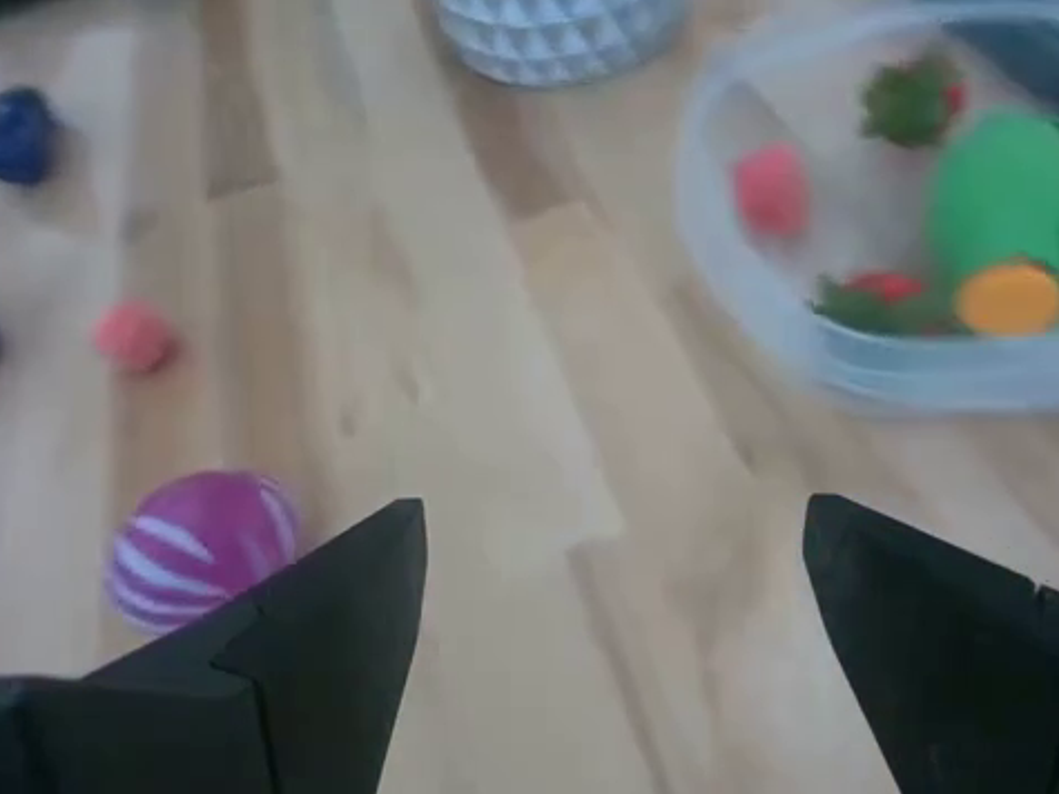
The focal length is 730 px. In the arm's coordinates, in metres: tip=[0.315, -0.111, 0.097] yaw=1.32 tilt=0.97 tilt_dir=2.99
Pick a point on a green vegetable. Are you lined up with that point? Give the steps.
Green vegetable: at (1015, 206)
Going straight down, the gripper lands at: (642, 695)
Error right in the image: about 0.121 m
Error up in the image: about 0.122 m
Image right, in the arm's axes = (cos(yaw), sin(yaw)) = (cos(1.32), sin(1.32)) = (0.248, 0.969)
Image up, in the arm's axes = (-sin(yaw), cos(yaw)) = (-0.969, 0.248)
Move = error right * image right + error up * image up = 0.121 * (0.248, 0.969) + 0.122 * (-0.969, 0.248) = (-0.088, 0.148) m
New position = tip + move = (0.315, -0.111) + (-0.088, 0.148) = (0.227, 0.037) m
Length of the move = sqrt((-0.088)^2 + 0.148^2) = 0.172 m
Lined up (within 0.02 m)? 0.172 >= 0.02, so no
